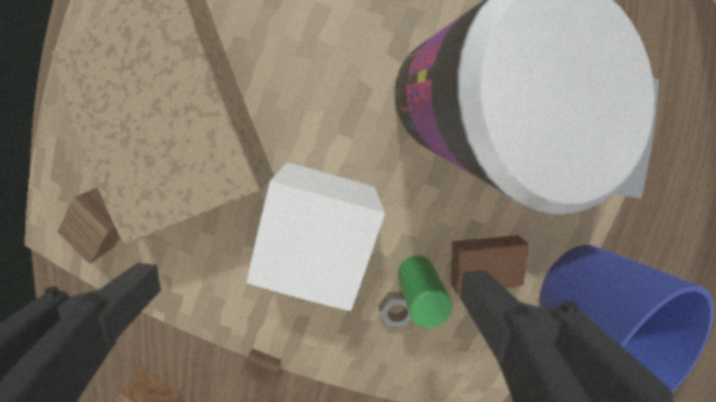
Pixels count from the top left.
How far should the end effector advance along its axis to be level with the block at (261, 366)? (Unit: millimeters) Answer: Approximately 92 mm.
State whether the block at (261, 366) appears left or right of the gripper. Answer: I'm going with left.
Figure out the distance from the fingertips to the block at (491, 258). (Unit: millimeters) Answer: It's 132 mm.
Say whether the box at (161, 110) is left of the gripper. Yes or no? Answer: yes
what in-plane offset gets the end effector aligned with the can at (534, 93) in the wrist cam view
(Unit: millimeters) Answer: Translate 58 mm to the right and 60 mm up.
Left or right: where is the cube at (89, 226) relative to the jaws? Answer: I'd say left.
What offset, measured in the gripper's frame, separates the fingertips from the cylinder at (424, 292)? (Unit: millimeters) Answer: The move is 52 mm to the right, 32 mm down and 55 mm forward.
